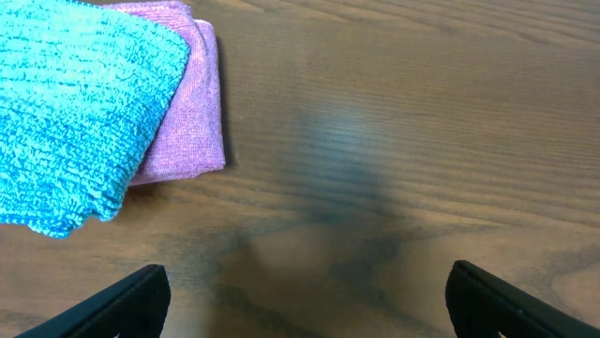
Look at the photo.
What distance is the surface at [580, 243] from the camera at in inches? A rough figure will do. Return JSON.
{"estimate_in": 8}
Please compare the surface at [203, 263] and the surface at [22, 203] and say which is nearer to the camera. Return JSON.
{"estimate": "surface at [22, 203]"}
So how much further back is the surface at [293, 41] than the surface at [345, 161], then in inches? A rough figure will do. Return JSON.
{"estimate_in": 2}
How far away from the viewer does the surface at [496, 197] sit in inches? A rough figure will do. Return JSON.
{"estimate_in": 8}
